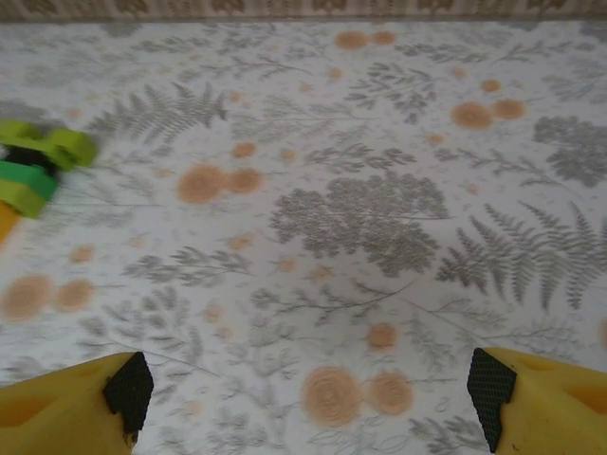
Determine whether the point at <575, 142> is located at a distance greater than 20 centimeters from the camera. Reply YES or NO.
YES.
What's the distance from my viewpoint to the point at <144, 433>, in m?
About 0.247 meters.
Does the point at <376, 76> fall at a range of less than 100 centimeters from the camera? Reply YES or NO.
YES.
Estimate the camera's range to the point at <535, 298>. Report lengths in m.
About 0.281 meters.
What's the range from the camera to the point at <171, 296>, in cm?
About 29.7 centimeters.
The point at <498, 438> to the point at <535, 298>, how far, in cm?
About 23.8 centimeters.
